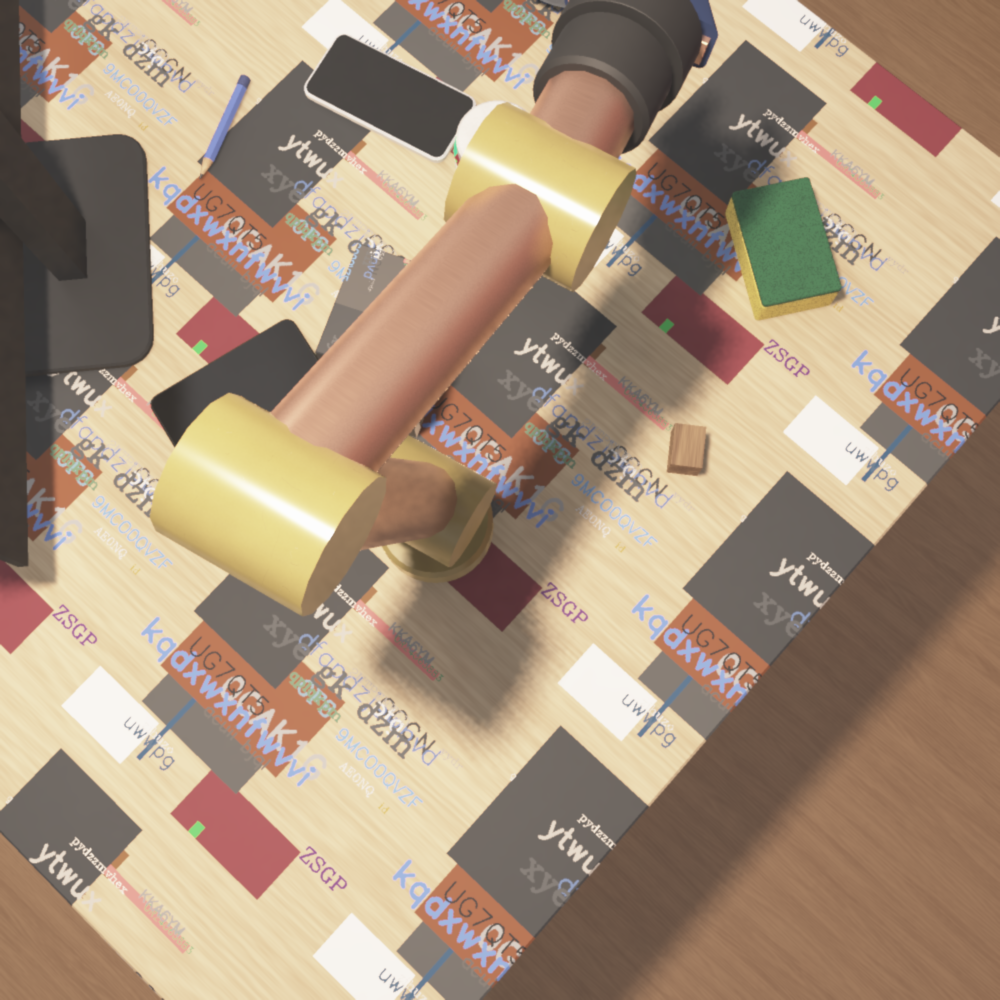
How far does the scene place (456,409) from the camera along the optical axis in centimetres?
107.8

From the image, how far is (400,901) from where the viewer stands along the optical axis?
992 millimetres

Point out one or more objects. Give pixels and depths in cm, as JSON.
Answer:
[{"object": "sponge", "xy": [782, 248], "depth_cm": 106.4}]

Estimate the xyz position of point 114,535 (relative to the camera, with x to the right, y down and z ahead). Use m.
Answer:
(-0.327, 0.030, 1.058)

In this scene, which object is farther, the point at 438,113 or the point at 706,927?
the point at 706,927

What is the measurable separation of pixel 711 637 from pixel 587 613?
0.342 ft

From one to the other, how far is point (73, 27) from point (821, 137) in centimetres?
69.7

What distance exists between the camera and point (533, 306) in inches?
43.19

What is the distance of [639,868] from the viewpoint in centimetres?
188.1

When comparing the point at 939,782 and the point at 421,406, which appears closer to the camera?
the point at 421,406

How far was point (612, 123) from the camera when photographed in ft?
2.242

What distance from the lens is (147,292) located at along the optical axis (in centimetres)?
109.3

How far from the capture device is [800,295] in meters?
1.055

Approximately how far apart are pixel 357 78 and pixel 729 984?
1.390 meters

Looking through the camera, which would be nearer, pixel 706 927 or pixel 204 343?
pixel 204 343

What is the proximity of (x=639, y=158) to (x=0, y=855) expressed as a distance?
4.748 feet

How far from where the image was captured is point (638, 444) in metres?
1.069

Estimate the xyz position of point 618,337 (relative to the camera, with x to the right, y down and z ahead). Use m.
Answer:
(0.104, -0.142, 1.090)
